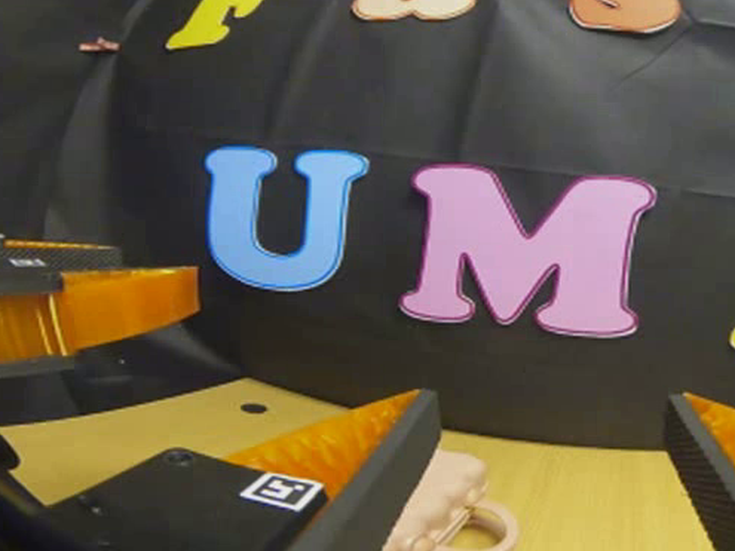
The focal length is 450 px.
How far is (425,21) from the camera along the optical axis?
0.652 meters

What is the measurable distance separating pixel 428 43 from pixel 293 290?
537 millimetres

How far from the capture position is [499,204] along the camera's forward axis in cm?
62.4

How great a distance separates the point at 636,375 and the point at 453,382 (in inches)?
11.51

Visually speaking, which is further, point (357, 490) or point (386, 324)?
point (386, 324)

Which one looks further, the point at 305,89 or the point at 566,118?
the point at 305,89

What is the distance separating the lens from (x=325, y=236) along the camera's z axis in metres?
0.775

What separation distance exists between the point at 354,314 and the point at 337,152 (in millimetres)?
309

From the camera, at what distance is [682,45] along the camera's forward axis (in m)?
0.472

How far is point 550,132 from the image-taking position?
1.919 ft

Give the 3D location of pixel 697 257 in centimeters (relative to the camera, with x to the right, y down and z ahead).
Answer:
(45.7, -2.4, 50.9)

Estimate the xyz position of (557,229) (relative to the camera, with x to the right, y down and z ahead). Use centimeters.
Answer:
(26.5, -7.3, 58.9)

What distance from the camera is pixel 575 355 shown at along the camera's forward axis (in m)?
0.615

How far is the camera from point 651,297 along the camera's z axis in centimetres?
54.8

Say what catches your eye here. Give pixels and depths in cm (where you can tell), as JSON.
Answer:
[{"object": "suitcase", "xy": [434, 536]}, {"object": "desk", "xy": [248, 409], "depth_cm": 84.0}]

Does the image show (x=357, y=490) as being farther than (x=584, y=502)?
No

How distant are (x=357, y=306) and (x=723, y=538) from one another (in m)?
0.716

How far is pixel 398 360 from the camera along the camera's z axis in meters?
0.750
